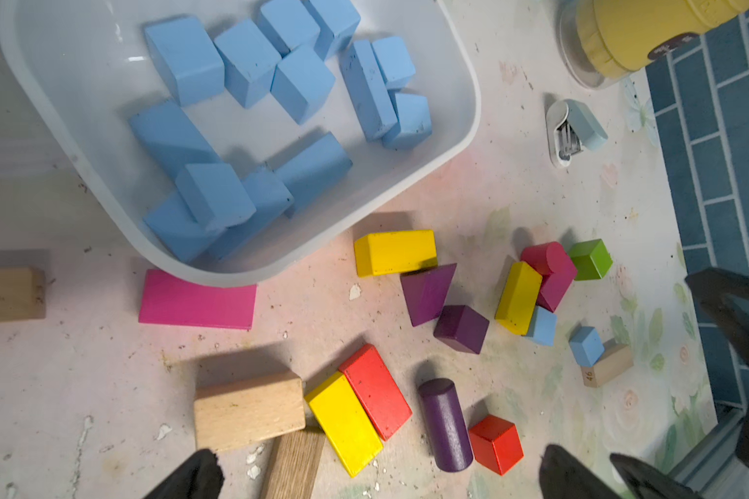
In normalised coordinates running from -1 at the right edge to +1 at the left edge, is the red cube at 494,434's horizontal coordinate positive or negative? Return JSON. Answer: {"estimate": "negative"}
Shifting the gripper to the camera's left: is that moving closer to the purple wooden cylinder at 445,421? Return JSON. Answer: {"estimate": "no"}
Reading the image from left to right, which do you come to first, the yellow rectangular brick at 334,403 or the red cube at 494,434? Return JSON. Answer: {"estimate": "the yellow rectangular brick"}
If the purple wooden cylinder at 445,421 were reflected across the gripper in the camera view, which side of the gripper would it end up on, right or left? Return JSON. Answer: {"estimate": "left"}
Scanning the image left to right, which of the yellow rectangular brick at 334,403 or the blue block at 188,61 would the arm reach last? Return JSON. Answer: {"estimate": "the yellow rectangular brick"}
